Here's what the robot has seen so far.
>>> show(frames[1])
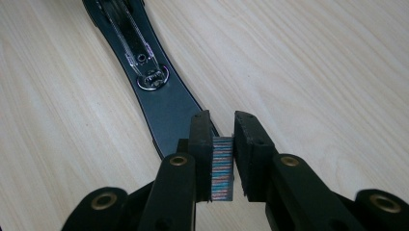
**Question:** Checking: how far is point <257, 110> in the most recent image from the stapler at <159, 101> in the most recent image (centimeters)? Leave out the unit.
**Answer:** 8.5

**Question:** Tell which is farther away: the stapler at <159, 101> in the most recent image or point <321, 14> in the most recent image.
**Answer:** point <321, 14> in the most recent image

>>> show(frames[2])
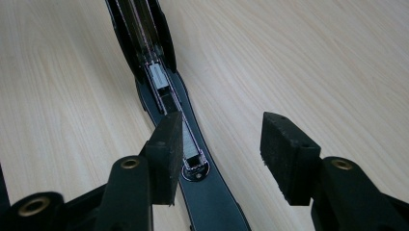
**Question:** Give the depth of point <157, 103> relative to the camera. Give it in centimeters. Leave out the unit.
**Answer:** 21.4

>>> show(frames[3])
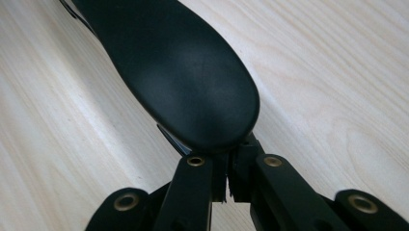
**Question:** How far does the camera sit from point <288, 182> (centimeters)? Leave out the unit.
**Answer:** 6.2

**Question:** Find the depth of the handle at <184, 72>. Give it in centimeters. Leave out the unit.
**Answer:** 8.9

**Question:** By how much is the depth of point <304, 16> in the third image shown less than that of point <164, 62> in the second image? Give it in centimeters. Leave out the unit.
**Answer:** 3.9

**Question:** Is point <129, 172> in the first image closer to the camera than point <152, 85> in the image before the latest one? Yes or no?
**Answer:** Yes.

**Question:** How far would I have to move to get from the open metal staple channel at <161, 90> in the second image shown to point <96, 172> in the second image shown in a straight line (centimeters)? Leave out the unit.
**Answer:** 10.7

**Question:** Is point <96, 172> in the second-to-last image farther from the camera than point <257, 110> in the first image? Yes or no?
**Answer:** Yes.

